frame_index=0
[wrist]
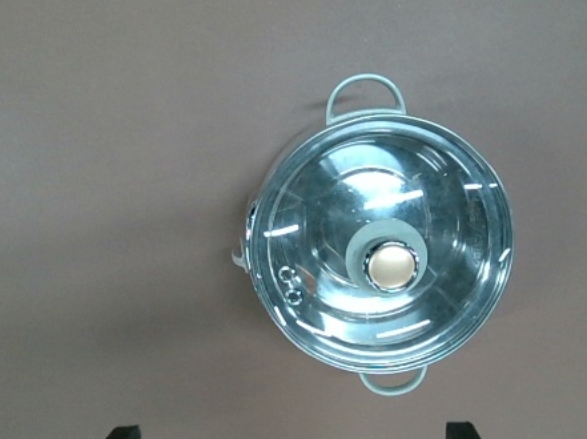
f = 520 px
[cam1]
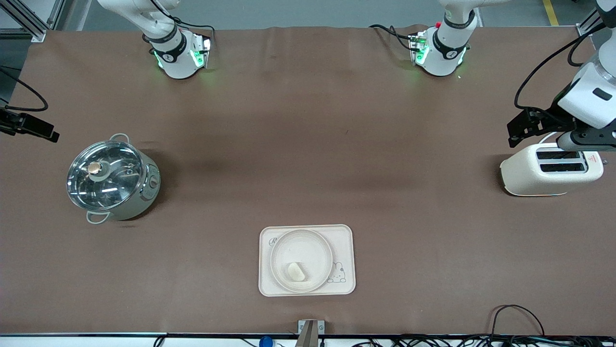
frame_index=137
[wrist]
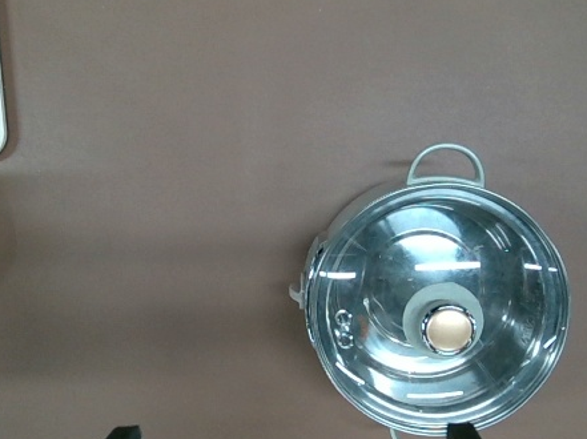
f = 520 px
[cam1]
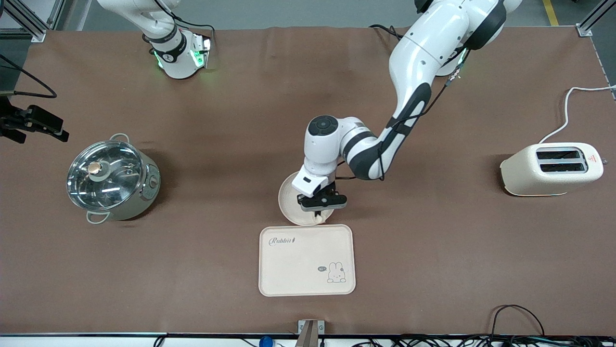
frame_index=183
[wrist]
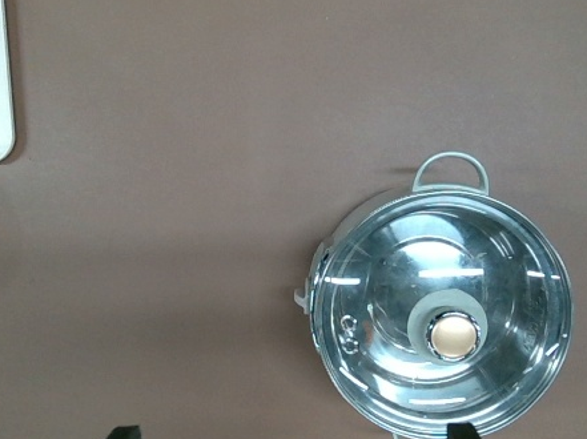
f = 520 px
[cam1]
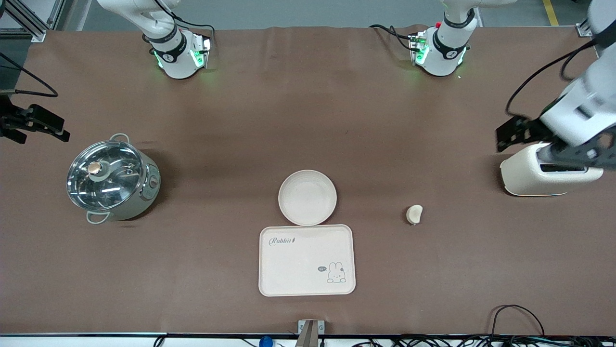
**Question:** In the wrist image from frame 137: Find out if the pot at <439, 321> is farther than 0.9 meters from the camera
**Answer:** no

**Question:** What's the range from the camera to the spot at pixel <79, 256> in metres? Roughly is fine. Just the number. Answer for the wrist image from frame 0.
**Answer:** 0.61

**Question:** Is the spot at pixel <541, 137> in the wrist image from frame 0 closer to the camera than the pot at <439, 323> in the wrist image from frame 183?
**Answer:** no

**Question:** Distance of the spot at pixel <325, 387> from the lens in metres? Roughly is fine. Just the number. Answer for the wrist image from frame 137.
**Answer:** 0.62

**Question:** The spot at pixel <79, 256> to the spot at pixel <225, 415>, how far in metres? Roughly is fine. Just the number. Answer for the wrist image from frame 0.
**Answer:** 0.26

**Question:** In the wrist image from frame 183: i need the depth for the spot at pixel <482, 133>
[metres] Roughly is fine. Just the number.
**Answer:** 0.58

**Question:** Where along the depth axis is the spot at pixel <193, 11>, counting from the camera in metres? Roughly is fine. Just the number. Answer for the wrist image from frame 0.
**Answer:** 0.56

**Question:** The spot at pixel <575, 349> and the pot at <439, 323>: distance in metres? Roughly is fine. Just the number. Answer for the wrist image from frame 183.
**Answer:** 0.27

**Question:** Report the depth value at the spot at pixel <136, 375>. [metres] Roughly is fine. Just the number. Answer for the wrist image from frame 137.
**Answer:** 0.64

